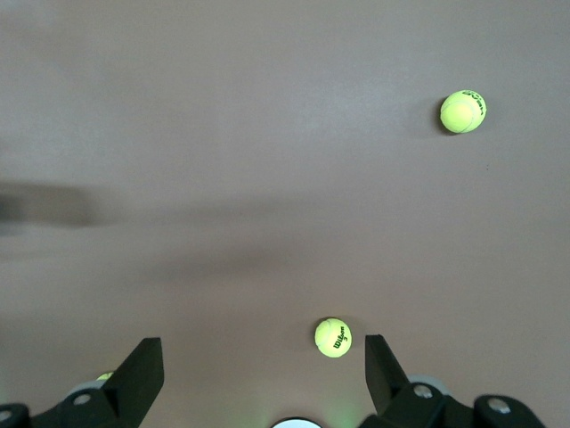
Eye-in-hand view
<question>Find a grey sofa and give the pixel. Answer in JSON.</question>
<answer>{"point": null}</answer>
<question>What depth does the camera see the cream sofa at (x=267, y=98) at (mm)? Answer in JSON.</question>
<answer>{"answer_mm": null}</answer>
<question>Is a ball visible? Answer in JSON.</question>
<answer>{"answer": true}</answer>
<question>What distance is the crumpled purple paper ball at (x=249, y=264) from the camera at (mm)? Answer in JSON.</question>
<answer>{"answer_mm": null}</answer>
